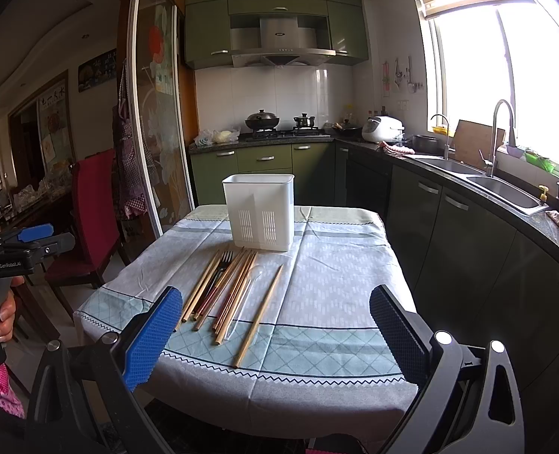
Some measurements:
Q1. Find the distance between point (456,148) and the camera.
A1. Roughly 1080 millimetres.

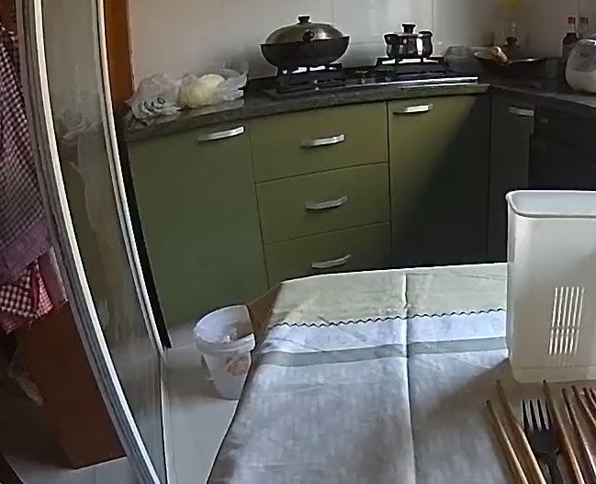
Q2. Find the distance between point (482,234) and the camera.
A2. Roughly 2150 millimetres.

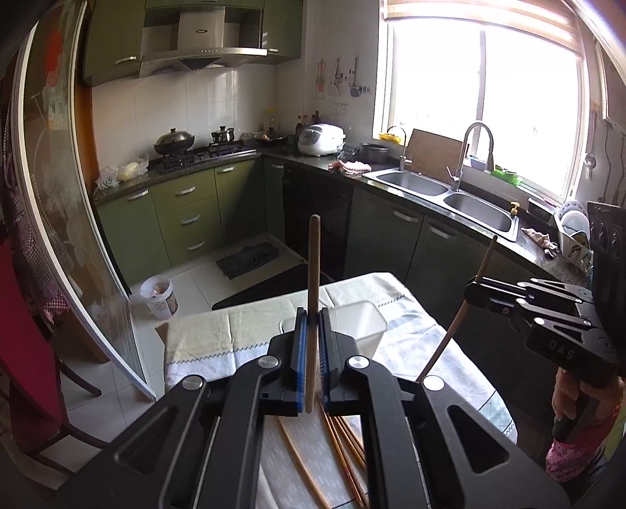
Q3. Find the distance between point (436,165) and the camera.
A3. Roughly 1233 millimetres.

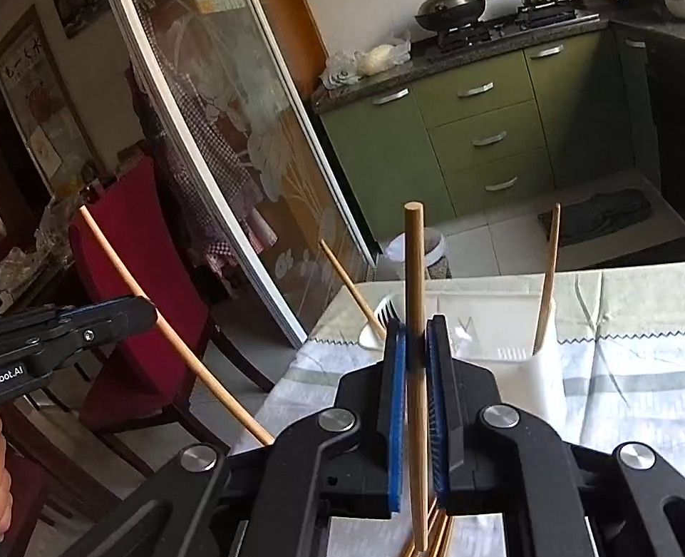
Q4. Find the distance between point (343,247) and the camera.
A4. Roughly 1796 millimetres.

